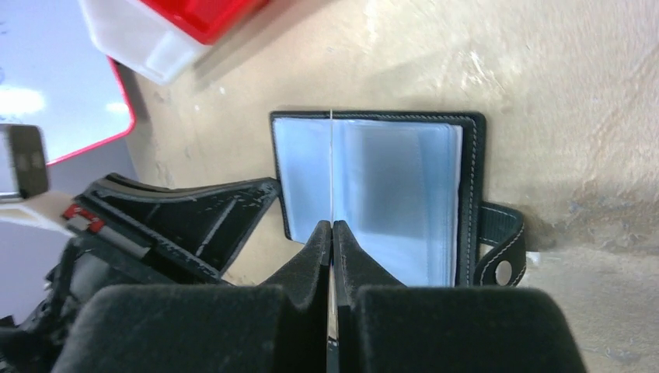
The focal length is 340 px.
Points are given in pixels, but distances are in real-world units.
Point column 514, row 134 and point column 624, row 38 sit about 5 cm from each other.
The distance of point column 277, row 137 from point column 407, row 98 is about 11 cm.
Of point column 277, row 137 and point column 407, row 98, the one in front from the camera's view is point column 407, row 98.
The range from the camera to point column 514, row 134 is 14 cm.
